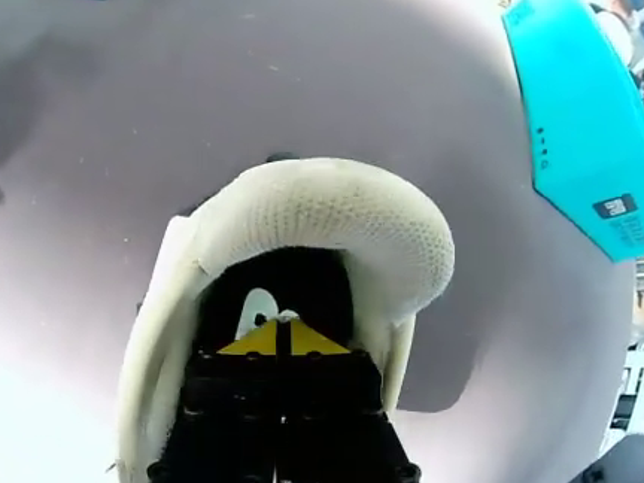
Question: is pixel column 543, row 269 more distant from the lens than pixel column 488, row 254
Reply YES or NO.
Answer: YES

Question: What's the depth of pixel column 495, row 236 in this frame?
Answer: 0.231m

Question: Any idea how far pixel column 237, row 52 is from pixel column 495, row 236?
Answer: 0.235m

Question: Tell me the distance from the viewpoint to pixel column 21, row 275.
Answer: 0.105m

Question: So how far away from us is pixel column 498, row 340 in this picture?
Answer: 0.223m

